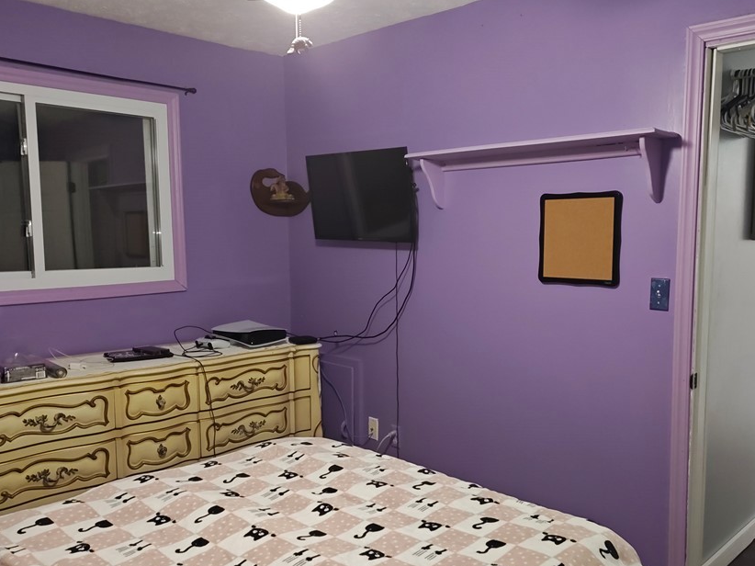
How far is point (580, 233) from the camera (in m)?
2.63
